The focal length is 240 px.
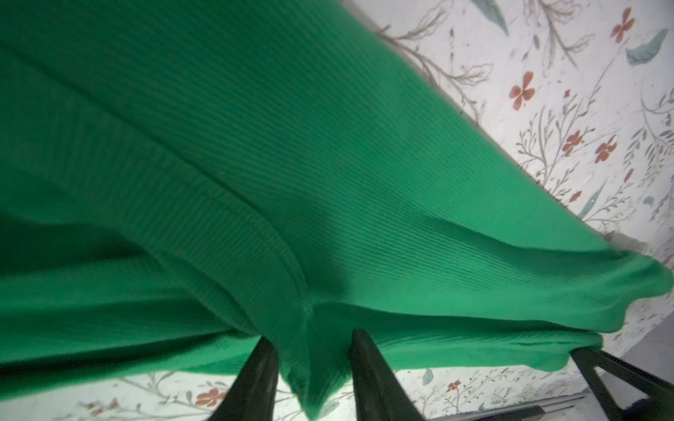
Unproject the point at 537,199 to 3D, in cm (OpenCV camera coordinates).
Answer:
(12.5, -0.5, 13.3)

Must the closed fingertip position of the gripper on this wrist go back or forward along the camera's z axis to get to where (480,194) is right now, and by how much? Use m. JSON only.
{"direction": "forward", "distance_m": 0.020}

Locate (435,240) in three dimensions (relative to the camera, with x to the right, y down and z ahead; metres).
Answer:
(0.056, 0.014, 0.112)

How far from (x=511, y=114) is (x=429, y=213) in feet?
0.20

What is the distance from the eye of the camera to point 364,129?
0.08 meters

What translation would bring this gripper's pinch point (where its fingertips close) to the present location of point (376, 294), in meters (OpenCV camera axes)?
(0.029, -0.012, 0.021)

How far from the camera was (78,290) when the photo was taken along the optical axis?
74 millimetres

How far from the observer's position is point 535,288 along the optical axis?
0.15 m

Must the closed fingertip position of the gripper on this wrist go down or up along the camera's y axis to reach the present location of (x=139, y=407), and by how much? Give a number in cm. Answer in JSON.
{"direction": "down", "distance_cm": 4.6}

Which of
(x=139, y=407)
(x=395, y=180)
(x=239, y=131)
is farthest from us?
(x=139, y=407)

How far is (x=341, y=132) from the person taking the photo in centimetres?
8.1

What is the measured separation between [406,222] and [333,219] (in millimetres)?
35

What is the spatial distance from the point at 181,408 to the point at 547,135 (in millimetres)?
244

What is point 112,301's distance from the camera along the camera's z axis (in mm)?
81

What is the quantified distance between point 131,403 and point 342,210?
14.0cm

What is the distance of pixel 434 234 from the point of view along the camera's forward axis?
0.365 ft

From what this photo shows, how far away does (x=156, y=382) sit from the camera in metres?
0.12

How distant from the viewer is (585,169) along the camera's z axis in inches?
5.87

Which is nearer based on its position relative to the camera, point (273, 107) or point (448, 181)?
point (273, 107)

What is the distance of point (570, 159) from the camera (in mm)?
140

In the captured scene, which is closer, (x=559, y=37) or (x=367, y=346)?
(x=367, y=346)

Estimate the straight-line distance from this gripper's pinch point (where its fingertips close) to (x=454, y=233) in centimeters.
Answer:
8.2

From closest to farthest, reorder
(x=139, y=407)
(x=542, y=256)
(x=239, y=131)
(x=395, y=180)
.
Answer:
(x=239, y=131), (x=395, y=180), (x=139, y=407), (x=542, y=256)

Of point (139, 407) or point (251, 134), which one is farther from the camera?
point (139, 407)

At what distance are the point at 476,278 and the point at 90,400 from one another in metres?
0.20

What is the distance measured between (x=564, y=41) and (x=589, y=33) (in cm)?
1.4

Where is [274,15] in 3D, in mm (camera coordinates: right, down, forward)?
(-12, -49, 64)
